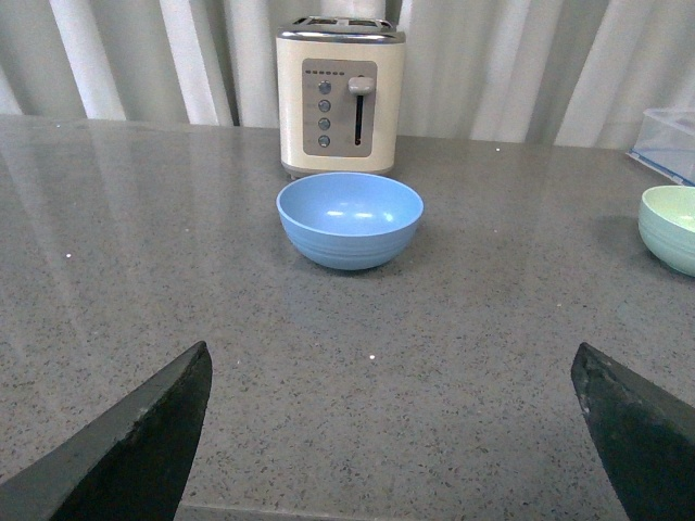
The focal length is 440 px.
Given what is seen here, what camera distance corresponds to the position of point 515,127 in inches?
29.61

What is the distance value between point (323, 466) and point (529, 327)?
0.657ft

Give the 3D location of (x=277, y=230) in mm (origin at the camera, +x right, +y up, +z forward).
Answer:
(-74, 39, 462)

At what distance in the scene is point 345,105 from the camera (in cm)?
50.9

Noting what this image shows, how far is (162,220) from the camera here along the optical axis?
18.59 inches

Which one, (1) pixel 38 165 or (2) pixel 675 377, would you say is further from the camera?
(1) pixel 38 165

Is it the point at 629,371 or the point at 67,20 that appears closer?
the point at 629,371

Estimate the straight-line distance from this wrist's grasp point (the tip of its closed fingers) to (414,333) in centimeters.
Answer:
23.6

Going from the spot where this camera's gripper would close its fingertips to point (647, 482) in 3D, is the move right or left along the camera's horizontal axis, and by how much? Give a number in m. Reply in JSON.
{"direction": "right", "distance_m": 0.046}

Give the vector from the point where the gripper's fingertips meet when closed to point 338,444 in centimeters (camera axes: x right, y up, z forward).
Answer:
(-1.4, -8.1, 14.7)

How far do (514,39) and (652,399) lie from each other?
28.73 inches

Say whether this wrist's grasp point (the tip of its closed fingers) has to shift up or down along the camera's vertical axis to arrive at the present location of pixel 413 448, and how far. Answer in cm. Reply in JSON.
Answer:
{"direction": "down", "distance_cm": 8.3}

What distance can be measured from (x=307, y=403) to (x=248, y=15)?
652 millimetres

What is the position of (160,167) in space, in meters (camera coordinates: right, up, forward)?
(-0.265, 0.141, 0.611)

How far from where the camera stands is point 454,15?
67.3 centimetres

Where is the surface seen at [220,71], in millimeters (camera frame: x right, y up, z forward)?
(-224, 348, 765)

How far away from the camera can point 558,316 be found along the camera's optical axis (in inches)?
14.05

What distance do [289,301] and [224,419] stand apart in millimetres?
122

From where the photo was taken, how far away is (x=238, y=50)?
0.722m

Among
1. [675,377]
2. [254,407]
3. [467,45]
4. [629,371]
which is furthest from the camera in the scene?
[467,45]

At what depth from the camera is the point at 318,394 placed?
27.9 centimetres

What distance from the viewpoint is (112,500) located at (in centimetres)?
6.5

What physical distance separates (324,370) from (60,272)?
0.263 m

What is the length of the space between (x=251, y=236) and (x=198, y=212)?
0.088 meters

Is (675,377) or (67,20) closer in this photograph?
(675,377)

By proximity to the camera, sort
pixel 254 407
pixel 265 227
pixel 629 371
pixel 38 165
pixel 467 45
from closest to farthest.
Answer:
pixel 629 371
pixel 254 407
pixel 265 227
pixel 38 165
pixel 467 45

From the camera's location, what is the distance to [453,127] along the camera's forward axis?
2.543 feet
